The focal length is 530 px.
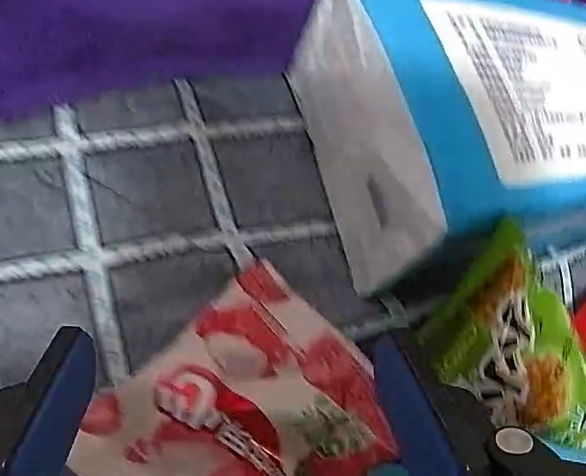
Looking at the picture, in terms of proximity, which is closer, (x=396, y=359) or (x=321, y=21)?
(x=396, y=359)

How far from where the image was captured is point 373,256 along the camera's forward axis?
152mm

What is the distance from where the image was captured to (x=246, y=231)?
0.158m

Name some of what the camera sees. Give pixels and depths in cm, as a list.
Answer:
- strawberry-print packet [244,442]: 11.8 cm
- blue tissue pack [493,112]: 13.3 cm

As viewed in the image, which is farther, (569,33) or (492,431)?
(569,33)

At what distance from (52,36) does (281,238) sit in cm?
9.3

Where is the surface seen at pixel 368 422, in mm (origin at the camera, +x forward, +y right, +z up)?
(126, 19, -46)

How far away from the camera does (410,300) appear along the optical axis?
0.165 metres

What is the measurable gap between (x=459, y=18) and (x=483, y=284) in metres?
0.079

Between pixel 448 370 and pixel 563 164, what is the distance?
0.067 m

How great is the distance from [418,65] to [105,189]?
95 millimetres

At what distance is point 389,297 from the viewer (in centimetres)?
16.3

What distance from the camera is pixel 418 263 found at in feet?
0.451

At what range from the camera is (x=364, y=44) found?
5.43 inches

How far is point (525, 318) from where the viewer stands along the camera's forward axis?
12.5 cm

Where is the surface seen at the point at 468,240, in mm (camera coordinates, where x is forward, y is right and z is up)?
(129, 44, -1)

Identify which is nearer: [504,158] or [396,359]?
[396,359]

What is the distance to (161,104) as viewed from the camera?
0.545 ft
